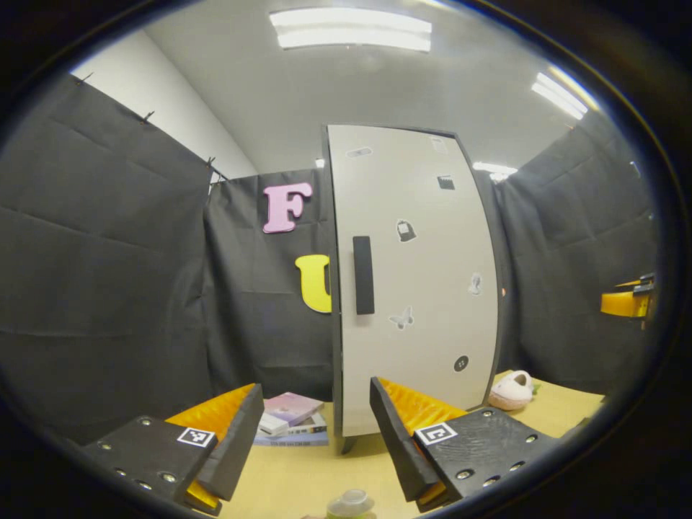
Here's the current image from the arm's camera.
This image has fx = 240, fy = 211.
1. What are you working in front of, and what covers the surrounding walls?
You are at a light wood-coloured table, with black curtains hung around it.
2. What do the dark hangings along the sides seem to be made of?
Black fabric
3. Find the depth of the tall cabinet at 415,280. Measure in inches.
About 18.0 in
4. Depth reading at the black handle at 362,274? Measure in inches.
About 17.3 in
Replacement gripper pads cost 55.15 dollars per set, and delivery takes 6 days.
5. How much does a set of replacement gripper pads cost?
55.15 dollars
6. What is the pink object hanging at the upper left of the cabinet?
A letter F
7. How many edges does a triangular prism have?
Nine edges
